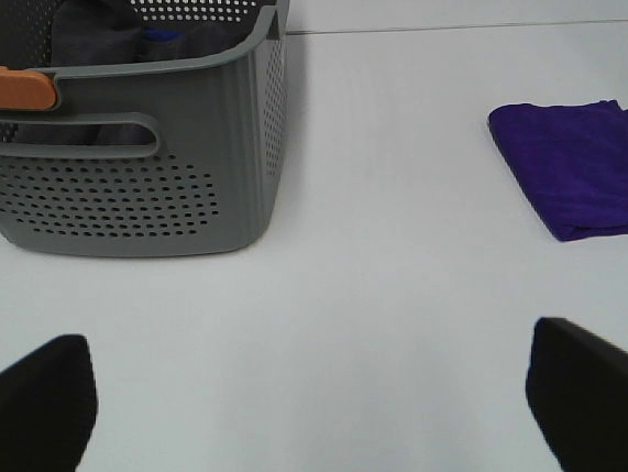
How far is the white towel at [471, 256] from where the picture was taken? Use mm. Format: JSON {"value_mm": null}
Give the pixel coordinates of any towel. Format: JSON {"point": [588, 163]}
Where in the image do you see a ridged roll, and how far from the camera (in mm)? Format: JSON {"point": null, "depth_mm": null}
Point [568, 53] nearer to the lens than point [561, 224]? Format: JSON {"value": false}
